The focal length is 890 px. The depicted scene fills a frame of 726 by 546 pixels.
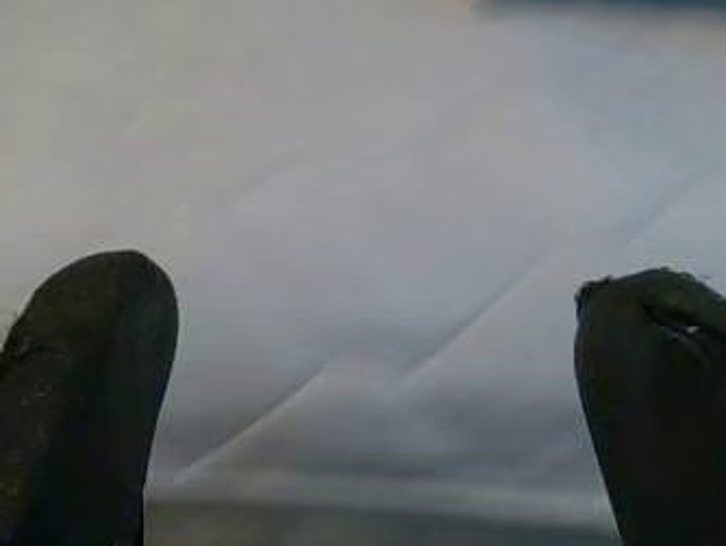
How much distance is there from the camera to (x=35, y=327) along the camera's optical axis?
3.17 inches

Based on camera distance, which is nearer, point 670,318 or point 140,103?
point 670,318

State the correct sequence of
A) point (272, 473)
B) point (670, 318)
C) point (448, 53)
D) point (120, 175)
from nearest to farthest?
point (670, 318) → point (272, 473) → point (120, 175) → point (448, 53)

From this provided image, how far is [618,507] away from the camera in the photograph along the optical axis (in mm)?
92

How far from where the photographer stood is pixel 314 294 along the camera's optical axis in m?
0.364

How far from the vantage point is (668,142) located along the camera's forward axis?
15.78 inches

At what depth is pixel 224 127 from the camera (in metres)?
0.423

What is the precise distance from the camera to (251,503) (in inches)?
13.91

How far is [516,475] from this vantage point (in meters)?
0.356

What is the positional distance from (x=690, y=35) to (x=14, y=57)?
35.9 cm

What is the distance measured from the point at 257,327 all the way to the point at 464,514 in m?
0.113

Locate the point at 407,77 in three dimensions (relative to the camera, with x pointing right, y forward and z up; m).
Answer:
(0.022, 0.447, 0.099)

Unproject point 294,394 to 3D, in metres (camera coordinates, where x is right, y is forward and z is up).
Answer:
(-0.028, 0.353, -0.049)

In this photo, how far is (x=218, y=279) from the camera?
1.203ft

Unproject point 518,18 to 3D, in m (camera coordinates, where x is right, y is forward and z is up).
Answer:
(0.083, 0.478, 0.138)

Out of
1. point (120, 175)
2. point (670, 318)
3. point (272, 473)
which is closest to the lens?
point (670, 318)

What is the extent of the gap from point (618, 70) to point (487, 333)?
0.169 metres

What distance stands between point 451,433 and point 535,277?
71 mm

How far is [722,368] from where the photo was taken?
3.05 inches

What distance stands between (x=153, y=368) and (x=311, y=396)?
26.4cm

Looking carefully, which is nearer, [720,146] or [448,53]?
[720,146]

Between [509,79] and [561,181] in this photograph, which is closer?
[561,181]
